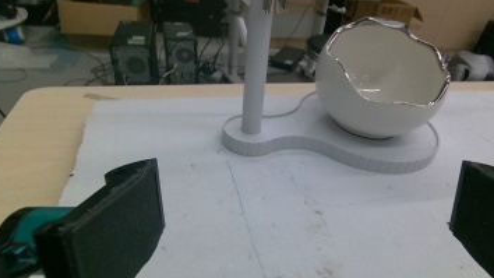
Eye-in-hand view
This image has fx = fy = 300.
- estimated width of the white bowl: 12.8 cm
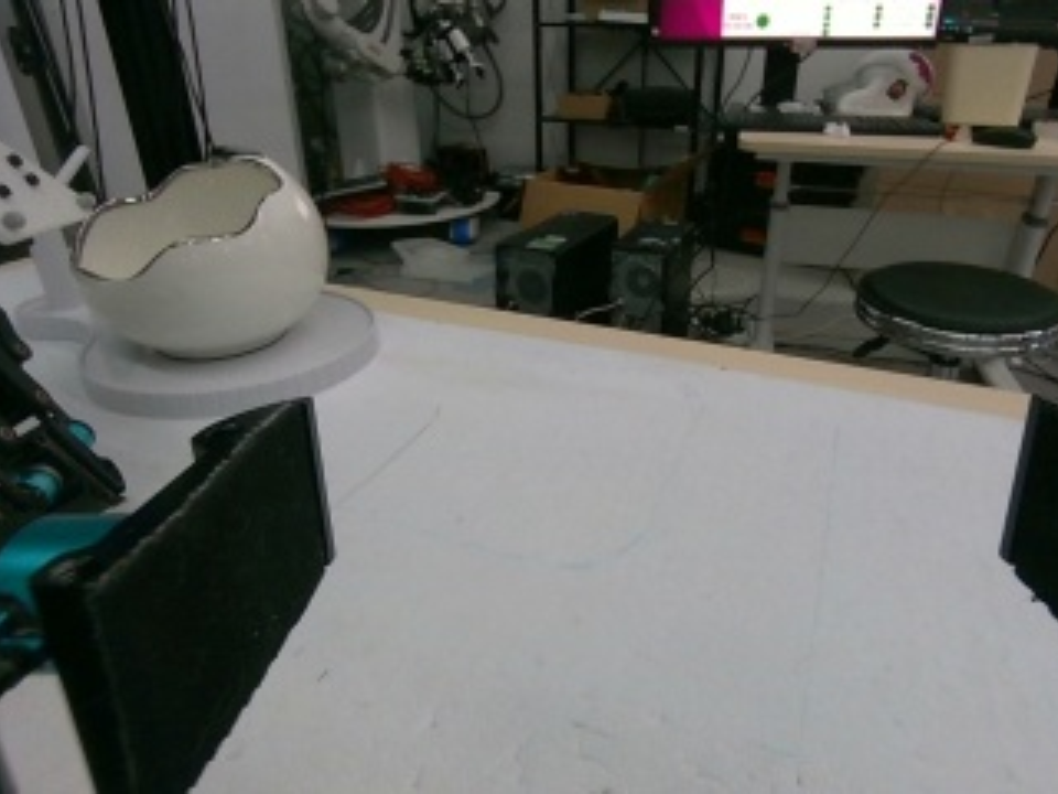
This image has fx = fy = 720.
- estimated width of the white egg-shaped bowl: 12.7 cm
